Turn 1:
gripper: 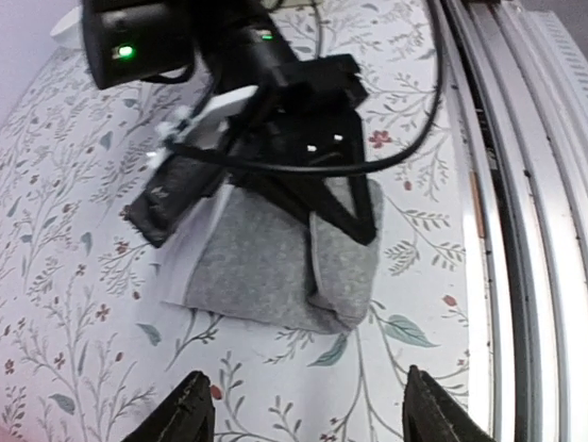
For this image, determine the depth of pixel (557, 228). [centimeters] 20.2 centimetres
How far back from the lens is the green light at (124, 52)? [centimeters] 17.4 centimetres
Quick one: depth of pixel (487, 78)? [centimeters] 27.9 centimetres
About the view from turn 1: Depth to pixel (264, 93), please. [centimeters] 17.6 centimetres
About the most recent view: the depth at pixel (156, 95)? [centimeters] 38.5 centimetres
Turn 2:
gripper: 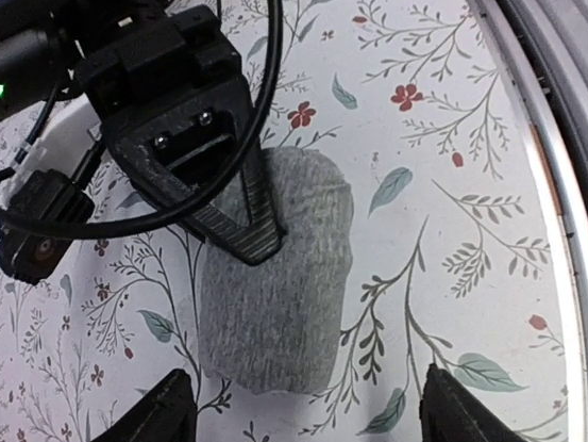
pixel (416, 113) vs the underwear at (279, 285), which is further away pixel (416, 113)
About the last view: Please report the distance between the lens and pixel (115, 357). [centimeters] 20.4 centimetres
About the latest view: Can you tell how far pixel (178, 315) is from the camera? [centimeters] 19.6 centimetres
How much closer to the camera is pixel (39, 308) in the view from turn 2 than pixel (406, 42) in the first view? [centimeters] 8.0 centimetres
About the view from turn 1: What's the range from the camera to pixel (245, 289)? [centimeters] 22.1 centimetres
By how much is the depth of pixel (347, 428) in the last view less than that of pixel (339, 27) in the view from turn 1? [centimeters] 22.2 centimetres
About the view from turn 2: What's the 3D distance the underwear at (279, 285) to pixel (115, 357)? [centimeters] 14.4 centimetres
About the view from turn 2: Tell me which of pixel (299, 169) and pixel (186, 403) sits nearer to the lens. pixel (186, 403)
